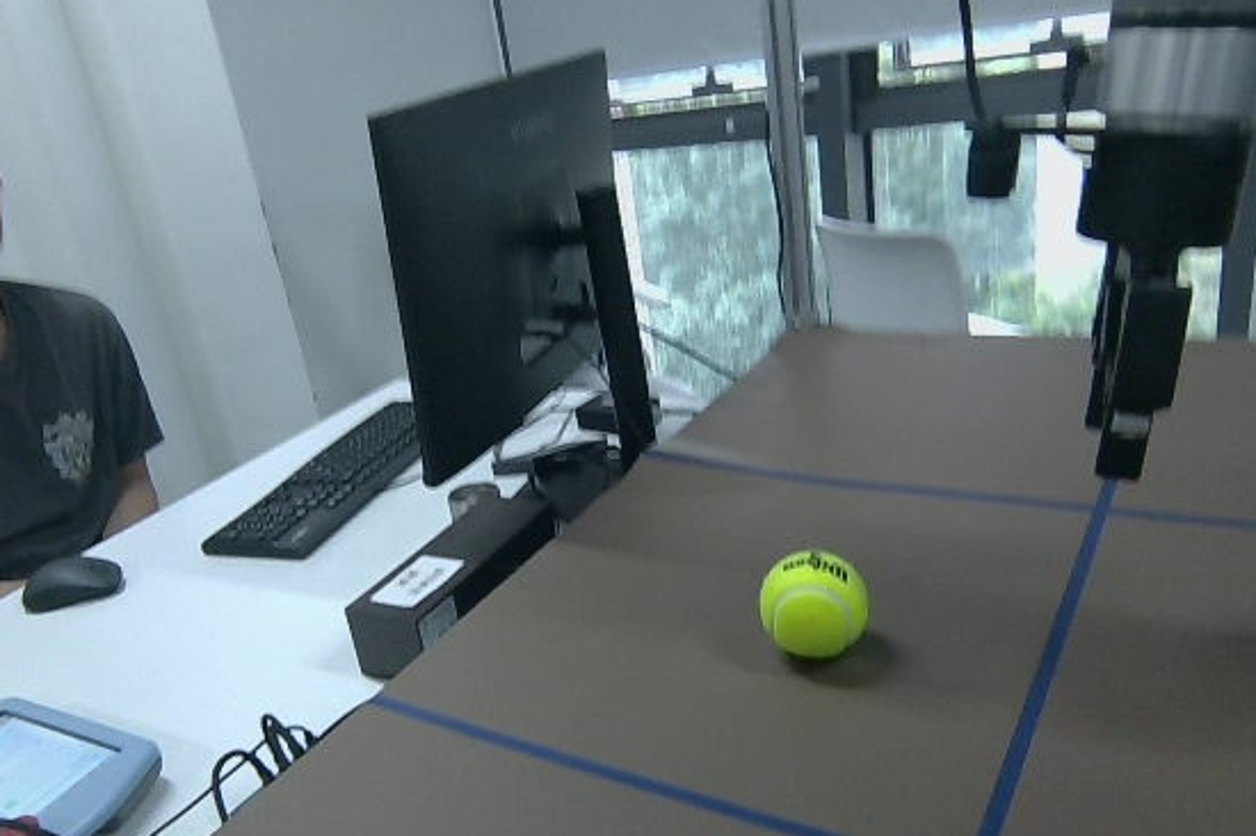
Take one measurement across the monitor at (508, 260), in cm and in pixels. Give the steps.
Real span ≈ 32.0 cm
Opposite edges: (485, 82), (529, 411)
Apparent span = √((529 − 485)² + (411 − 82)²) = 332 px
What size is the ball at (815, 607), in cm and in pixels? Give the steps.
Real span ≈ 6.8 cm
Opposite edges: (815, 549), (815, 656)
Apparent span = 656 − 549 = 107 px
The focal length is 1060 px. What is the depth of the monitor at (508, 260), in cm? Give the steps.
Depth = focal length × real span / apparent span = 1060 × 32.0 / 332 = 102.2 cm
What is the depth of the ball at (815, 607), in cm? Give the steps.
Depth = focal length × real span / apparent span = 1060 × 6.8 / 107 = 67.4 cm
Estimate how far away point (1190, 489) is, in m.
0.80
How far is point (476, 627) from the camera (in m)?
0.78
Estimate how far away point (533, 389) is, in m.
1.10
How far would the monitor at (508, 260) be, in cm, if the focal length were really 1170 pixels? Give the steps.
Depth = focal length × real span / apparent span = 1170 × 32.0 / 332 = 112.8 cm
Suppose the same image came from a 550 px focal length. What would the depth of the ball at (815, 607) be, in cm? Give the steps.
Depth = focal length × real span / apparent span = 550 × 6.8 / 107 = 35.0 cm
